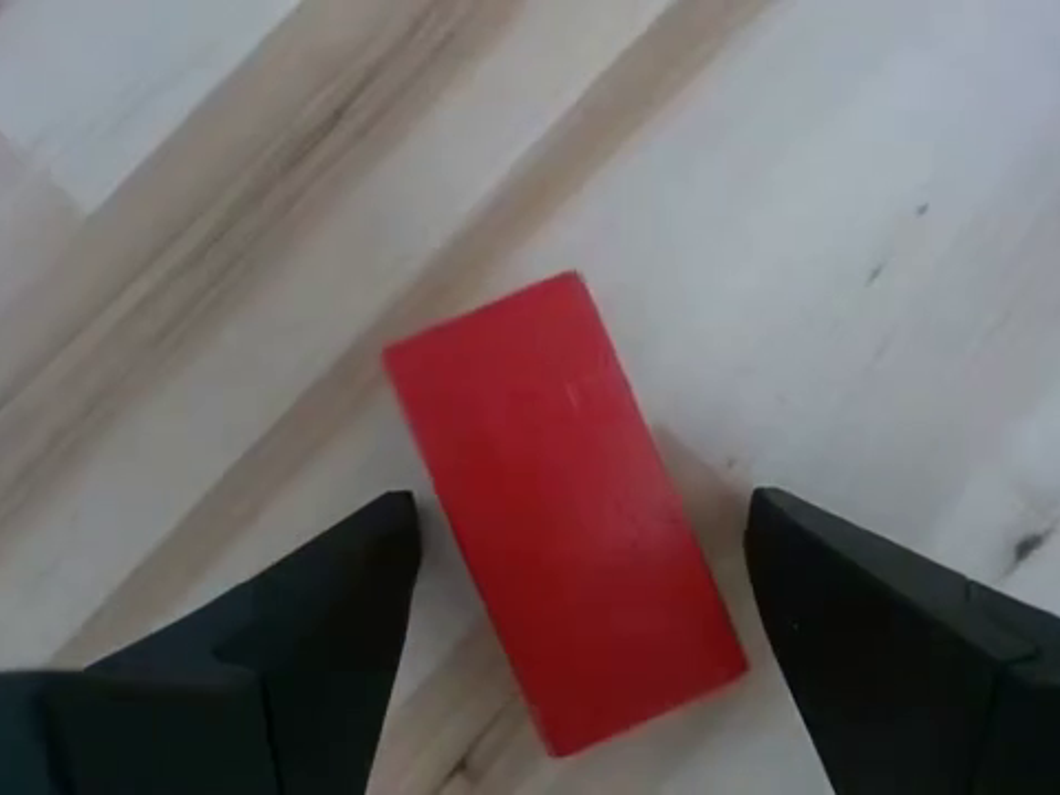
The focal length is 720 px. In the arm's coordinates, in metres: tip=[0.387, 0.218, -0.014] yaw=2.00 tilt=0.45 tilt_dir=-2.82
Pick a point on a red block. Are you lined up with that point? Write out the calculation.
Red block: at (568, 513)
Going straight down, the gripper lands at: (583, 524)
Gap right in the image ≈ -0.006 m
Gap up in the image ≈ 0.004 m
Image right, in the arm's axes = (cos(yaw), sin(yaw)) = (cos(2.00), sin(2.00)) = (-0.416, 0.909)
Image up, in the arm's axes = (-sin(yaw), cos(yaw)) = (-0.909, -0.416)
Move = gap right * image right + gap up * image up = -0.006 * (-0.416, 0.909) + 0.004 * (-0.909, -0.416) = (-0.001, -0.007) m
New position = tip + move = (0.387, 0.218) + (-0.001, -0.007) = (0.386, 0.211) m
Distance to move = sqrt((-0.001)^2 + (-0.007)^2) = 0.007 m
Lined up (within 0.02 m)? 0.007 < 0.02, so yes
